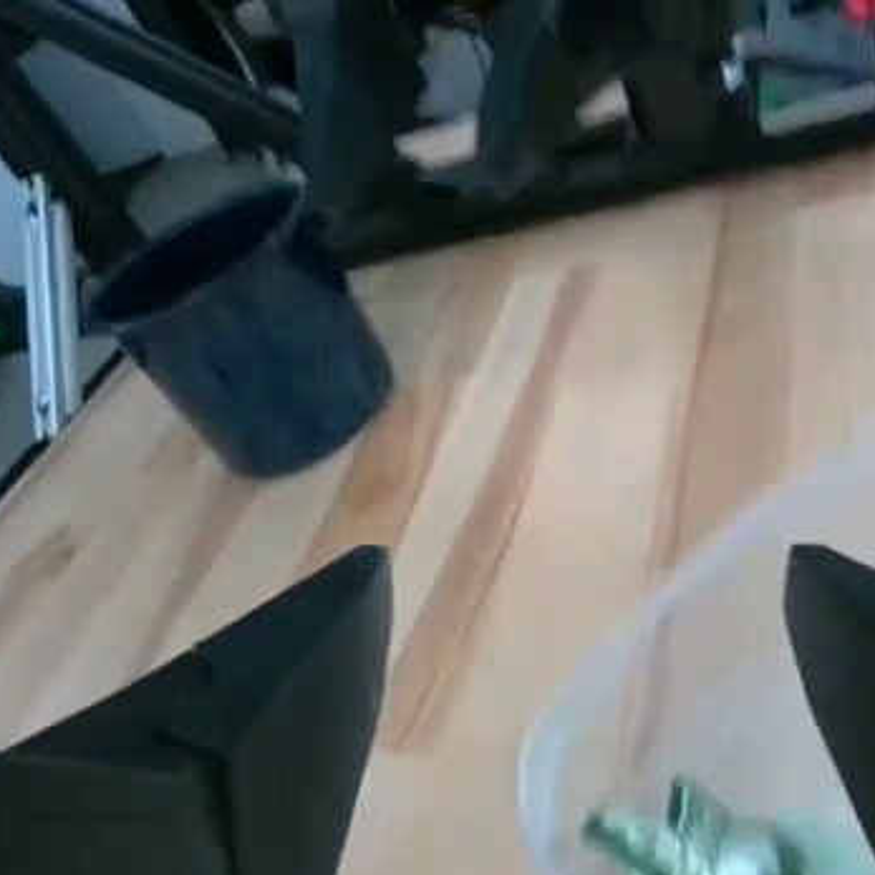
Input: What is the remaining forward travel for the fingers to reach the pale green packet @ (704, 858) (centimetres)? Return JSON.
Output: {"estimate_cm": 2.9}
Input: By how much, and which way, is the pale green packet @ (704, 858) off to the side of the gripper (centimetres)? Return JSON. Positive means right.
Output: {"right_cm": 2.5}
